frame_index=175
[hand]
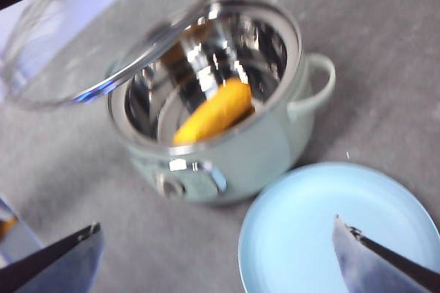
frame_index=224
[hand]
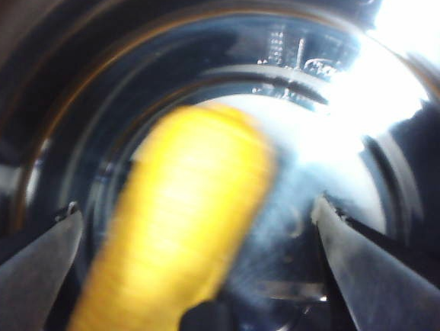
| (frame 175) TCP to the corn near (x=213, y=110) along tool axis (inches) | 11.7 |
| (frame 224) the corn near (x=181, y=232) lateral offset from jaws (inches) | 0.3 left |
